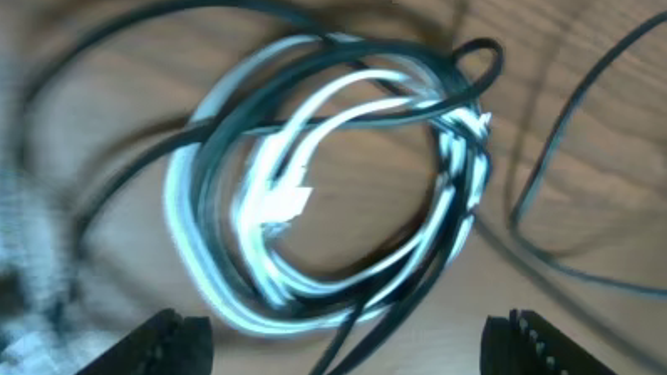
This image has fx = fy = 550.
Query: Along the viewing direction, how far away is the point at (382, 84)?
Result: 8 inches
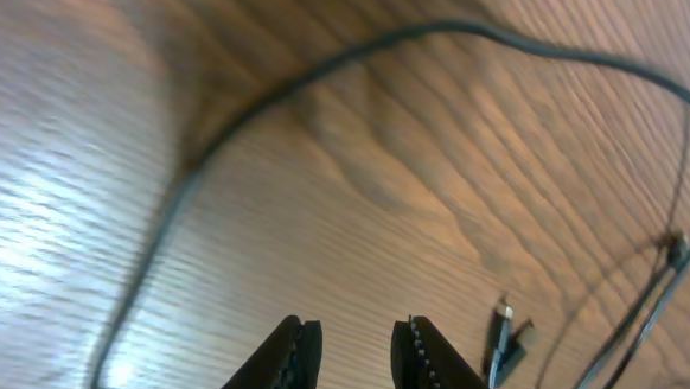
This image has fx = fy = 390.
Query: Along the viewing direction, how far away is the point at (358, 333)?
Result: 7 inches
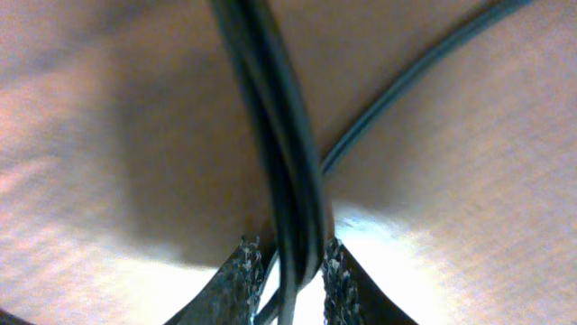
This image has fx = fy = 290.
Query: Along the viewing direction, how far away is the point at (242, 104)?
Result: 3 inches
